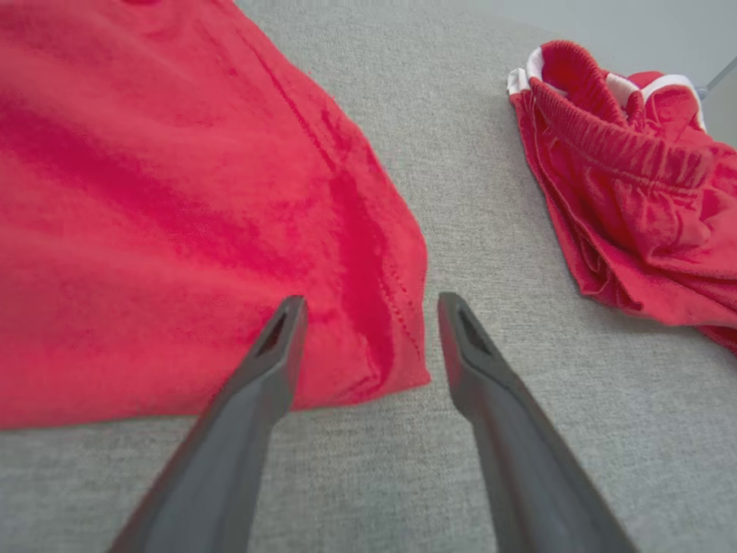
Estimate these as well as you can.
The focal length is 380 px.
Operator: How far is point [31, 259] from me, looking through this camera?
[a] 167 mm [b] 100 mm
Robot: b
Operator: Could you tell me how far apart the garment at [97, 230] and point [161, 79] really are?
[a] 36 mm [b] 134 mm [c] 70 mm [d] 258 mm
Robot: c
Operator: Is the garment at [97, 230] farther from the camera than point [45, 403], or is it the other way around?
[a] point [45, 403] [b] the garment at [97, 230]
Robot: b
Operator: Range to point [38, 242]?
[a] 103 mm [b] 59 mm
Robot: a
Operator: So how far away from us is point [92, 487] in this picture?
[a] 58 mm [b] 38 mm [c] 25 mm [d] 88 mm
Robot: d
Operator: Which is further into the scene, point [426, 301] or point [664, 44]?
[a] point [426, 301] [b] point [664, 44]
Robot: b
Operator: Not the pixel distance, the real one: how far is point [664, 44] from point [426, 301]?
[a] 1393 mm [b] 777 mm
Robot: b
